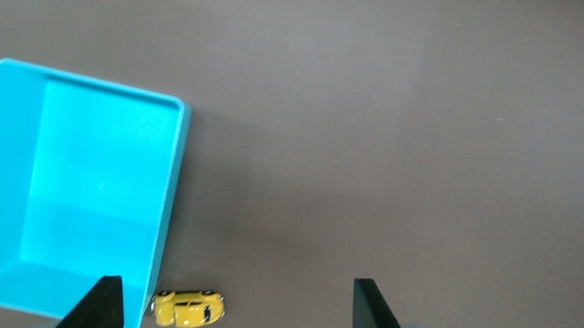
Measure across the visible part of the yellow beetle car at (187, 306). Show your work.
Actual size: about 5.0 cm
Opposite edges: (187, 292), (187, 327)
Size in the image = 327 - 292 = 35 px
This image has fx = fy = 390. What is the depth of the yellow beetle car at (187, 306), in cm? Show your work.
Depth = focal length * actual size / size in the image = 390 * 5.0 / 35 = 55.7 cm
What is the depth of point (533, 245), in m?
0.60
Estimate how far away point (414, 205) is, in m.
0.60
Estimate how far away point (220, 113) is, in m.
0.59
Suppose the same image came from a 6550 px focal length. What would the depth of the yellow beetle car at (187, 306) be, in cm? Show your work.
Depth = focal length * actual size / size in the image = 6550 * 5.0 / 35 = 935.7 cm
